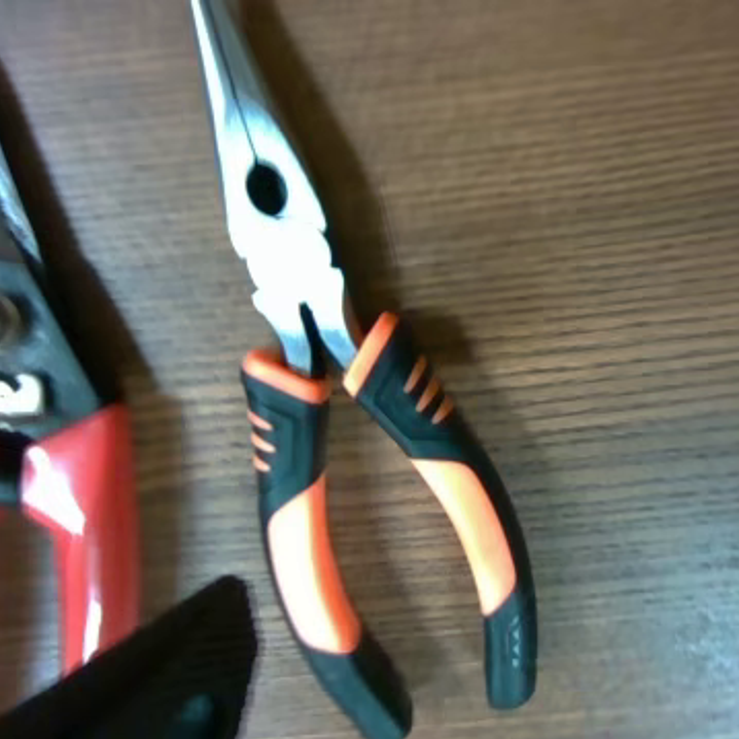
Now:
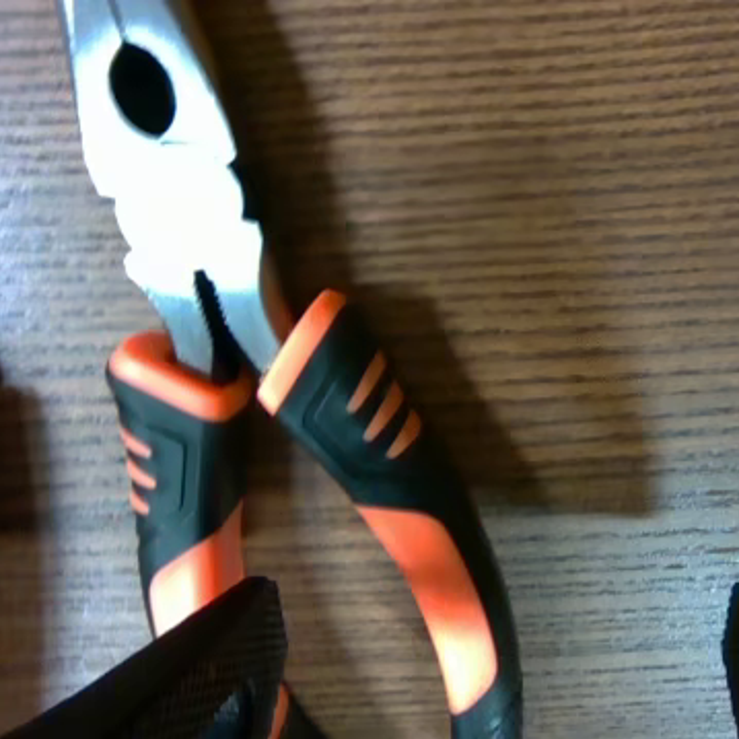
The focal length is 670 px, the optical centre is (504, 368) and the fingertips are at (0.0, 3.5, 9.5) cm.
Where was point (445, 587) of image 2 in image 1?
[478, 523]
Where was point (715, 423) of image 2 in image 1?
[665, 396]
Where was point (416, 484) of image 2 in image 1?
[452, 446]
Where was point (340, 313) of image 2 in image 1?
[395, 328]
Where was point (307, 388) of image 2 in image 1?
[376, 378]
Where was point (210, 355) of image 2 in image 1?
[310, 359]
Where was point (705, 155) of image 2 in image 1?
[641, 207]
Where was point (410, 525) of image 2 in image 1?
[450, 473]
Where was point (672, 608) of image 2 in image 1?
[646, 542]
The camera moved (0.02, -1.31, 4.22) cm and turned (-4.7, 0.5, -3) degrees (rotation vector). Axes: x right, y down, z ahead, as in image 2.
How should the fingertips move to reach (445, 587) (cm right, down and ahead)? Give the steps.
Match in image 1: (478, 523)
Lens distortion: small
With the camera's turn undone = (478, 523) rotated by (4.7, -0.5, 3) degrees = (466, 464)
Shift in y = 464 − 587 = -123 px
Pixels from centre = 464 − 368 = 96 px
Depth = (focal length × move down − pixels from centre × move ahead) ÷ shift = (670 × (-1.31) − 96 × 4.22) ÷ (-123) = (-877.7 − 405.12) ÷ (-123) = -1282.82 ÷ (-123) = 10.4 cm
Right of the camera = (x − centre x) × depth ÷ focal length = (445 − 504) × 10.4 ÷ 670 = -0.9 cm
Down from the camera = (y − centre y) × depth ÷ focal length = (587 − 368) × 10.4 ÷ 670 = 3.4 cm
From the fingertips = (right, down, depth) − fingertips = (-0.9, 3.4, 10.4) − (0.0, 3.5, 9.5) = (-0.9, -0.1, 0.9) cm
If I closed now, would that point be between the fingertips? maybe
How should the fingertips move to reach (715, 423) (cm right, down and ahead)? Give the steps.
Match in image 1: (665, 396)
Lens distortion: small
With the camera's turn undone = (665, 396) rotated by (4.7, -0.5, 3) degrees = (658, 349)
Shift in y = 349 − 423 = -74 px
Pixels from centre = 349 − 368 = -19 px
Depth = (focal length × move down − pixels from centre × move ahead) ÷ shift = (670 × (-1.31) − (-19) × 4.22) ÷ (-74) = (-877.7 − (-80.18)) ÷ (-74) = -797.52 ÷ (-74) = 10.8 cm
Right of the camera = (x − centre x) × depth ÷ focal length = (715 − 504) × 10.8 ÷ 670 = 3.4 cm
Down from the camera = (y − centre y) × depth ÷ focal length = (423 − 368) × 10.8 ÷ 670 = 0.9 cm
From the fingertips = (right, down, depth) − fingertips = (3.4, 0.9, 10.8) − (0.0, 3.5, 9.5) = (3.4, -2.6, 1.3) cm
If I closed now, would that point be between the fingertips? no
